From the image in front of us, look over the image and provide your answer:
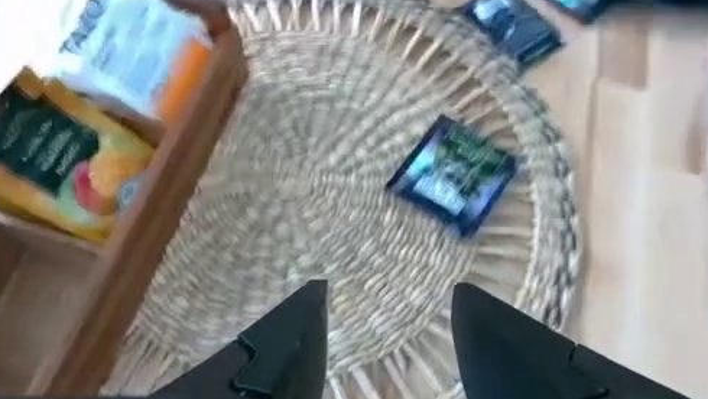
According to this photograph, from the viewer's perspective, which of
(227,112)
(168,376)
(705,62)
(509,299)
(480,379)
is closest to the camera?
(480,379)

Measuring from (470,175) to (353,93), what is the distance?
101 millimetres

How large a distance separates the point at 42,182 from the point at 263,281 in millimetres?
122

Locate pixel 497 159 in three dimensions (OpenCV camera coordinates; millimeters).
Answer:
(95, -26, 312)

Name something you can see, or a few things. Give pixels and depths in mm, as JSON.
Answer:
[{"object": "round woven wicker mat", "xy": [322, 178], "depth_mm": 303}, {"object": "brown wooden compartment box", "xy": [80, 250], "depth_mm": 234}]

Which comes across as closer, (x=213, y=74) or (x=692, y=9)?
(x=213, y=74)

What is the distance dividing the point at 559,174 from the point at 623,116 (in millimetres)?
82

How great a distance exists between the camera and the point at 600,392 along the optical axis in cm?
5.9

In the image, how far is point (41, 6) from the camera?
1.168 ft

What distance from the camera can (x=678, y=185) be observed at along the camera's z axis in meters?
0.33

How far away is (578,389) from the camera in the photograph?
60 mm

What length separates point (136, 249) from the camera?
24.1 cm

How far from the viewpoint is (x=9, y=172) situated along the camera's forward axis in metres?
0.22

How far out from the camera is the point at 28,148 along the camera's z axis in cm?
22.8

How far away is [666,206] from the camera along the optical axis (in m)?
0.32

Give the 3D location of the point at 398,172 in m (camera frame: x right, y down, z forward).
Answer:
(0.028, -0.017, 0.304)

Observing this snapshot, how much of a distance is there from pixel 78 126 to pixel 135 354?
125mm

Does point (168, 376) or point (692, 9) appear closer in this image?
point (168, 376)
